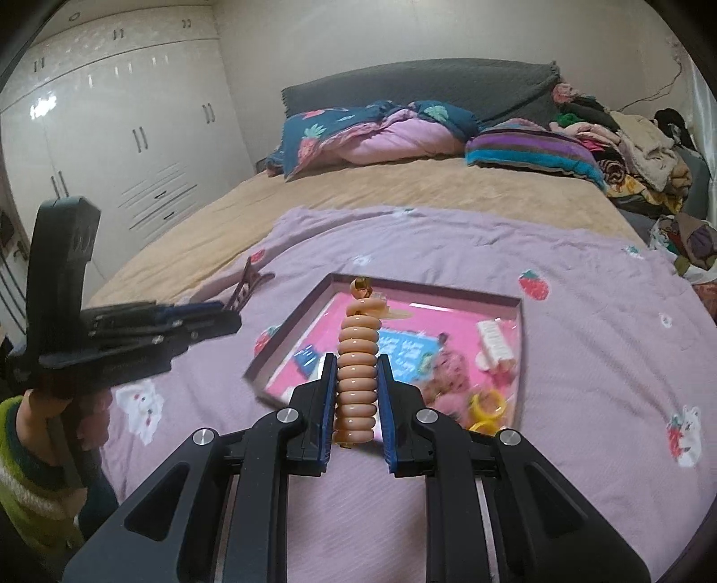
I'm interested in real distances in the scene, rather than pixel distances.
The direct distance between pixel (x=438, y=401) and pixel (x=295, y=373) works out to 19 cm.
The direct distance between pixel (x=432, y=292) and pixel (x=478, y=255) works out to 16 cm.
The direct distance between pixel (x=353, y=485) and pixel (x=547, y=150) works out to 121 cm.
